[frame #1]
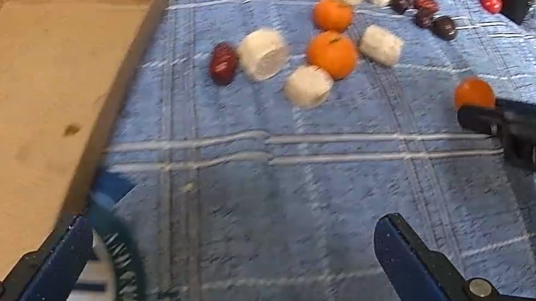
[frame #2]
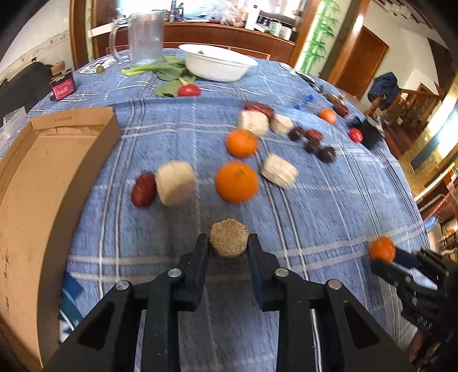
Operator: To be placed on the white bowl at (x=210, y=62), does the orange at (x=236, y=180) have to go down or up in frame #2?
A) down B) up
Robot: B) up
